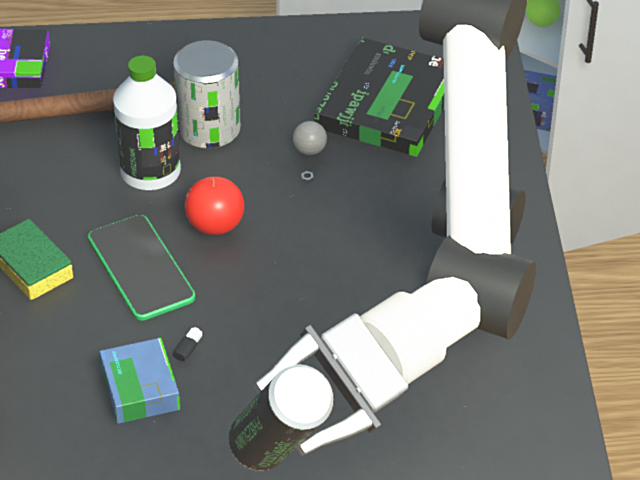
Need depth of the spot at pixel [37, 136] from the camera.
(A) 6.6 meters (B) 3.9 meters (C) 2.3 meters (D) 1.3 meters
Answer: (C) 2.3 meters
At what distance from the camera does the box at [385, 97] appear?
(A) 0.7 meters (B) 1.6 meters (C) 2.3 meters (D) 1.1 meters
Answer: (C) 2.3 meters
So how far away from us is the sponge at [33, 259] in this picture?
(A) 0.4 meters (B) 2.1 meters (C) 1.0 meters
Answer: (B) 2.1 meters
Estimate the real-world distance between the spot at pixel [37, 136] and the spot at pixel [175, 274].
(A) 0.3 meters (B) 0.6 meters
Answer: (A) 0.3 meters
